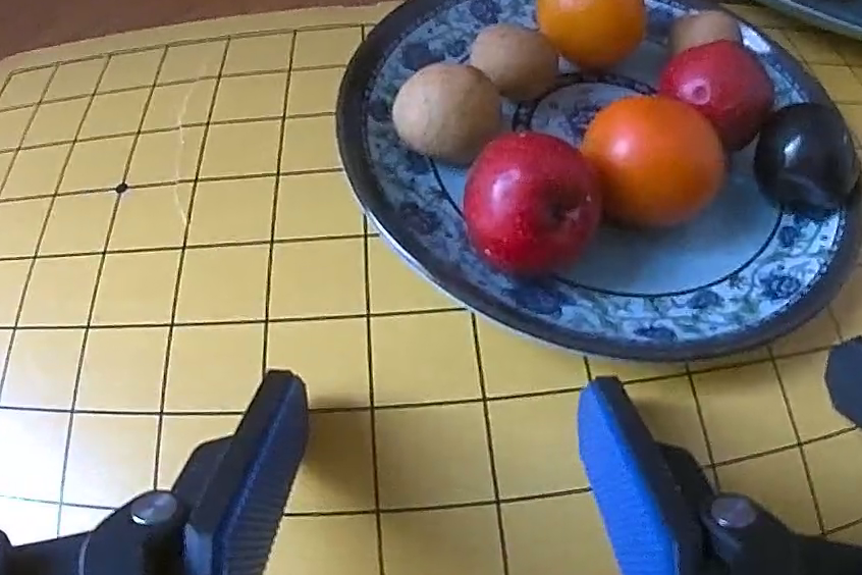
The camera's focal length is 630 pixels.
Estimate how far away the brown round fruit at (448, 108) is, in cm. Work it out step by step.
Physical size ≈ 2.5 cm
Edge pixels: (413, 149), (481, 72)
Apparent size = sqrt((481 - 413)^2 + (149 - 72)^2) = 103 px
Depth = focal length * physical size / apparent size = 630 * 2.5 / 103 = 15.3 cm
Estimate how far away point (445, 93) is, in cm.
14.7
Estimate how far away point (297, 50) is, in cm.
20.0
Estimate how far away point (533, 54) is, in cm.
16.6
